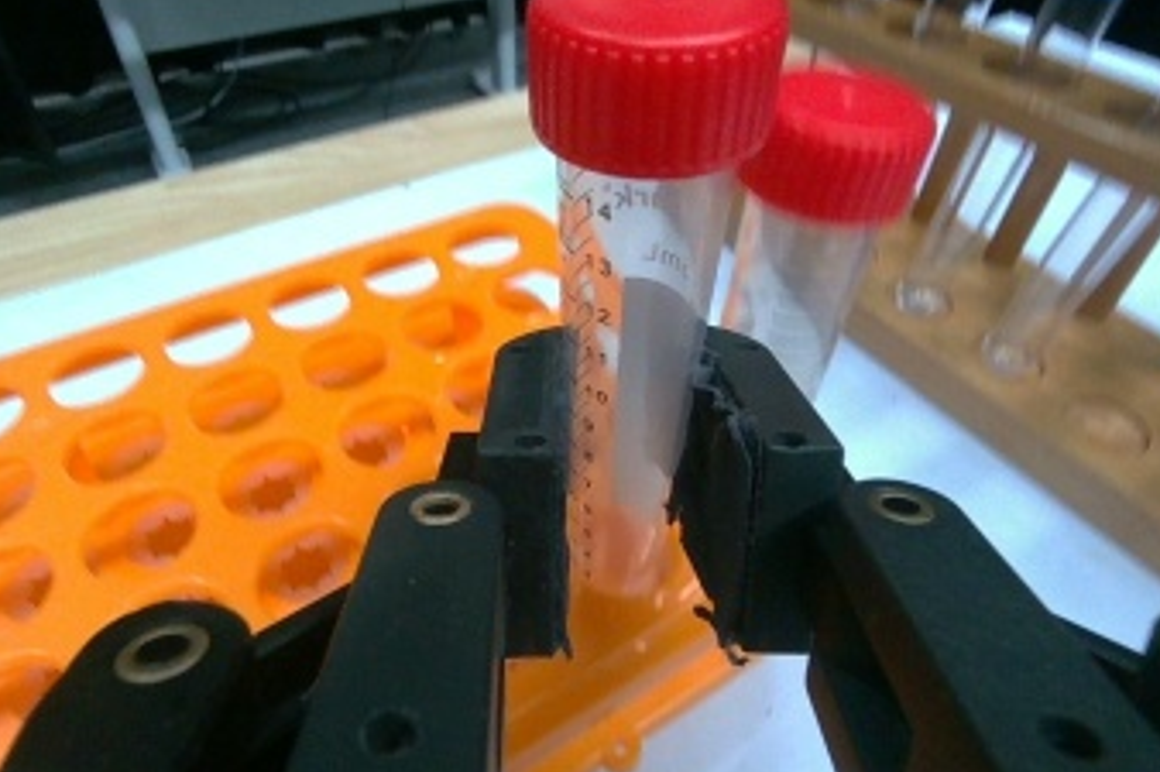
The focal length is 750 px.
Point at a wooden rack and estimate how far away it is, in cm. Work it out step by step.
Position in the image: (1134, 427)
Edges: (967, 425), (1100, 79)
Span in the image = sqrt((1100 - 967)**2 + (425 - 79)**2) = 371 px
True span ~ 9.0 cm
Depth = focal length * true span / span in the image = 750 * 9.0 / 371 = 18.2 cm
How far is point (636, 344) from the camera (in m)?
0.069
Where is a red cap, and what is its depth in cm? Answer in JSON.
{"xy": [653, 29], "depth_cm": 4.7}
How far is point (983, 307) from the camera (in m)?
0.224
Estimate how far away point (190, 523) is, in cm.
12.8
